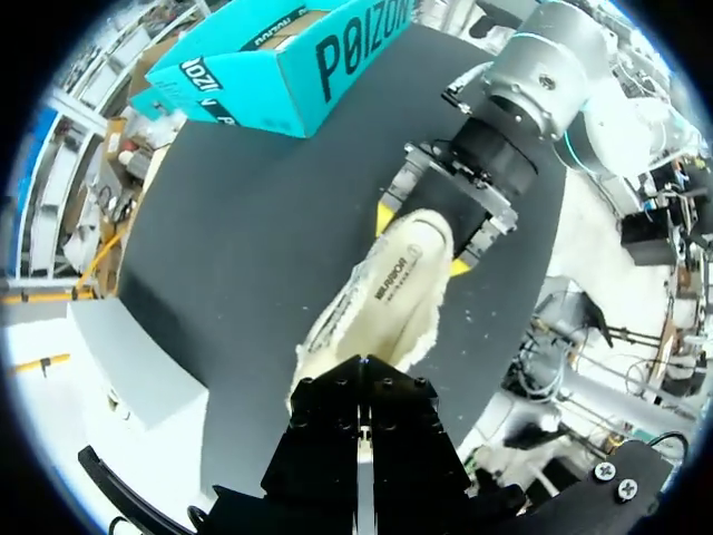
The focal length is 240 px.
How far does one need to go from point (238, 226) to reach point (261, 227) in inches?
1.32

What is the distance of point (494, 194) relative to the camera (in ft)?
0.63

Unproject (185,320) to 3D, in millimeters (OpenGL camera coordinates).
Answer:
(-257, -66, -264)

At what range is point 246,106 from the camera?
21.6 centimetres

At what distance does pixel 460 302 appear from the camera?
10.84 inches

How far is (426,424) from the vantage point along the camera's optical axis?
0.07 meters

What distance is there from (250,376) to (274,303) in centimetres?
10.8

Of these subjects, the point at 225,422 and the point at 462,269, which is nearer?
the point at 462,269

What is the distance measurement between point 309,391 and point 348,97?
36.2 centimetres

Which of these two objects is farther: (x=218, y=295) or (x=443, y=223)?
(x=218, y=295)

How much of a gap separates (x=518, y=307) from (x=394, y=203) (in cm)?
22.7

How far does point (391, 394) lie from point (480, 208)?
277 millimetres

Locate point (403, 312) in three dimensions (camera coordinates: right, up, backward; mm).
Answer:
(41, -39, -236)

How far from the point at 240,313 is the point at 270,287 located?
0.184ft

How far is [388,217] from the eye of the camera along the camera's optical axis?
0.23 meters

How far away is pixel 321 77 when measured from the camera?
20.1 centimetres

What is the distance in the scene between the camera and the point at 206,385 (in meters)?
0.26

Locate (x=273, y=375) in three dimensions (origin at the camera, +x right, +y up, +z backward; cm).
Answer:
(-11.5, -12.8, -26.6)

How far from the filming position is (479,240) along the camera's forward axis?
0.706ft

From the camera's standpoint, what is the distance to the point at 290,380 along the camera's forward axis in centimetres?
26.6

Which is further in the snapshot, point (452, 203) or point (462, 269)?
point (452, 203)
